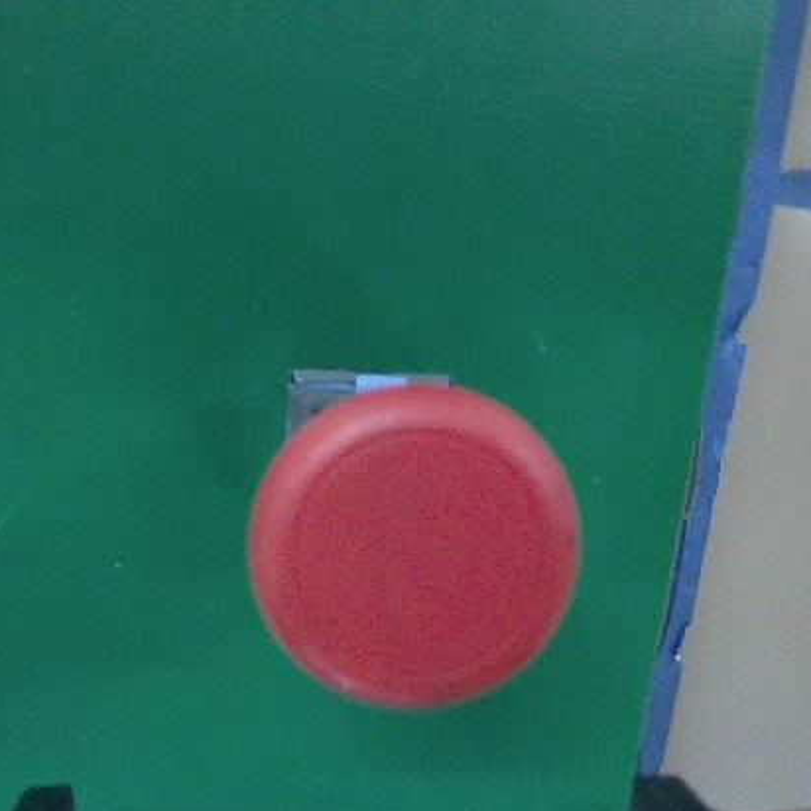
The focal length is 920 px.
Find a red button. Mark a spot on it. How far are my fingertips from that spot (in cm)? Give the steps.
Where the fingertips would meet: pixel (346, 802), depth ≈ 16.0 cm
Red button: pixel (418, 530), depth ≈ 11.8 cm
Ahead = object depth - fingertip depth = 11.8 - 16.0 = -4.2 cm
Right of the fingertips ≈ 0.6 cm
Down from the fingertips ≈ -5.0 cm
Distance = √(ahead² + right² + down²) = √((-4.2)² + 0.6² + (-5.0)²) = 6.6 cm
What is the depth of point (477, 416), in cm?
11.7
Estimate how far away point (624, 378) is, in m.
0.177
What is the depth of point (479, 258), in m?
0.173
